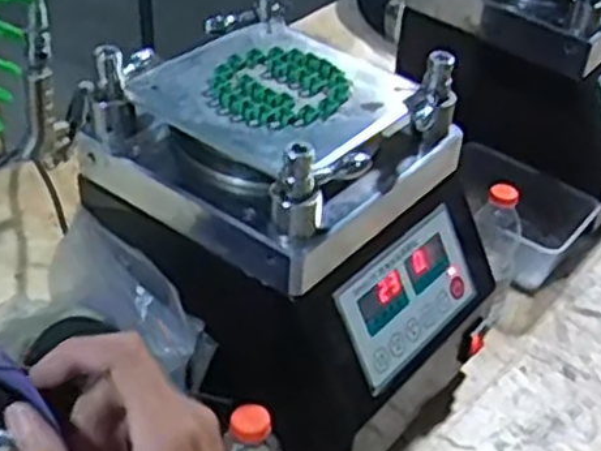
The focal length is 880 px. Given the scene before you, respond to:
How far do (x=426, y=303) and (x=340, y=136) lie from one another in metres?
0.16

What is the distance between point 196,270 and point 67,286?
12.1 centimetres

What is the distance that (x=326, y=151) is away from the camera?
62.5 centimetres

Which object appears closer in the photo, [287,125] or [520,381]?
[287,125]

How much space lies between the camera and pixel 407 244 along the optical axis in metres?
0.69

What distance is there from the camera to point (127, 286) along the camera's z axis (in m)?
0.66

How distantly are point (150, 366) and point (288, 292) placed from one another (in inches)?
8.97

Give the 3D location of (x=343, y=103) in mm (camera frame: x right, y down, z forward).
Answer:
(32, -91, 659)

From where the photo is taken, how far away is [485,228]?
2.815 feet

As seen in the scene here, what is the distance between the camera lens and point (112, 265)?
675 mm

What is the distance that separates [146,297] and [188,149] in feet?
0.37

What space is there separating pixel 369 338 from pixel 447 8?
1.470 ft

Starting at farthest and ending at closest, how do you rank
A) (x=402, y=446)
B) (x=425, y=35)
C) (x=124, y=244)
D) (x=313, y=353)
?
1. (x=425, y=35)
2. (x=402, y=446)
3. (x=124, y=244)
4. (x=313, y=353)

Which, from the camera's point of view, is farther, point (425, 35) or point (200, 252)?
point (425, 35)

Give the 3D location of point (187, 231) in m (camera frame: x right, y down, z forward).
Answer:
(-0.081, 0.004, 0.640)

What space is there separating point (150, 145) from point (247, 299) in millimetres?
138

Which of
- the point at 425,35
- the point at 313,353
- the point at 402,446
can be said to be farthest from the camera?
the point at 425,35

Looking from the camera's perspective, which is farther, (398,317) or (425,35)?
(425,35)

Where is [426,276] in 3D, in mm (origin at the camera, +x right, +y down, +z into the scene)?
(102, 41, 702)

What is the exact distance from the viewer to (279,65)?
68.9 cm

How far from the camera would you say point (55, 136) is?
886 millimetres

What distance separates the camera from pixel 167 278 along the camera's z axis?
67.2 centimetres

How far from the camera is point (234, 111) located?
63.8cm
